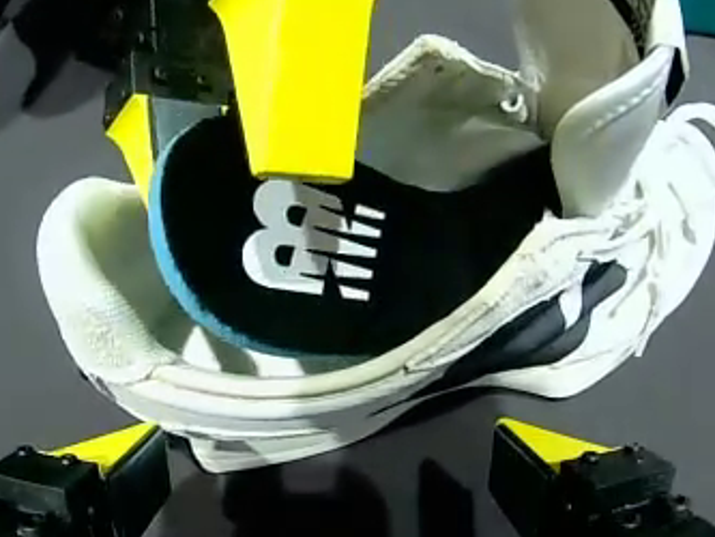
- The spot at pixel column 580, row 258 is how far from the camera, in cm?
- About 10 centimeters.
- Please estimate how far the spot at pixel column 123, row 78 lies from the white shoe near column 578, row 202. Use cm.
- Close to 12 centimeters.
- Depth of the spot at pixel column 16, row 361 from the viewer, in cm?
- Its depth is about 19 centimeters.
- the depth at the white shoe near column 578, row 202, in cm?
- It's roughly 10 centimeters from the lens.
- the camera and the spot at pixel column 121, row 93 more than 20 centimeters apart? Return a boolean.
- False
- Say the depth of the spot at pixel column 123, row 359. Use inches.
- That's 4 inches.
